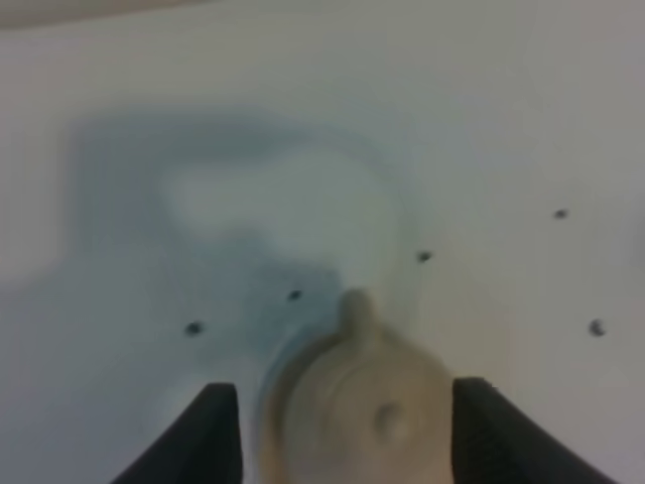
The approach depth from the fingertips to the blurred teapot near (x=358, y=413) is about 10.7 centimetres.
